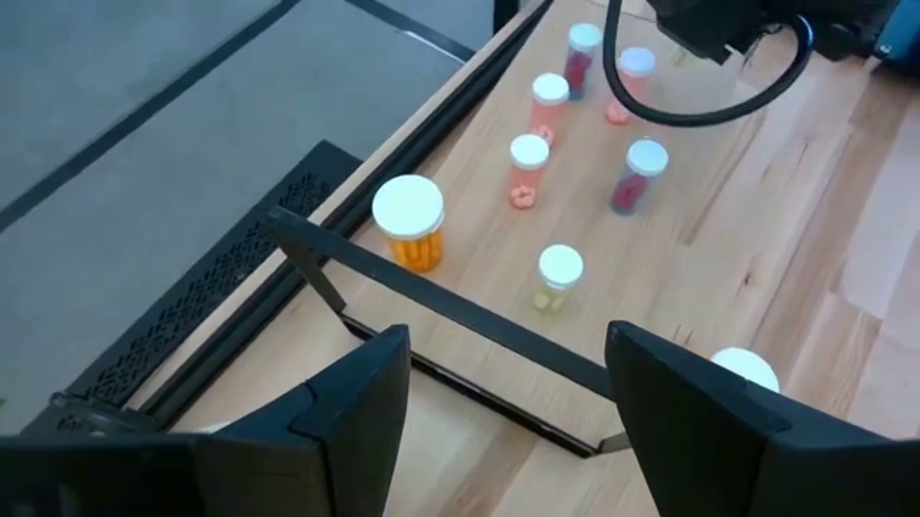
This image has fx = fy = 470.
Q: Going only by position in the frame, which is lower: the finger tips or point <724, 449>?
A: Point <724, 449>
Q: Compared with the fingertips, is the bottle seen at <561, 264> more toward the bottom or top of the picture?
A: Top
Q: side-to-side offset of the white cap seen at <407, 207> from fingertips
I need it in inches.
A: Left 1.9 in
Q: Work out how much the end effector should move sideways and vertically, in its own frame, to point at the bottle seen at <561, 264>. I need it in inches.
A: Right 1.9 in, down 1.7 in
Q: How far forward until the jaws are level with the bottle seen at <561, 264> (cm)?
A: 17.0 cm
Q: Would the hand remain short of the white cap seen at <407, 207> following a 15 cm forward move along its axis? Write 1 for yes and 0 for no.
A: 1
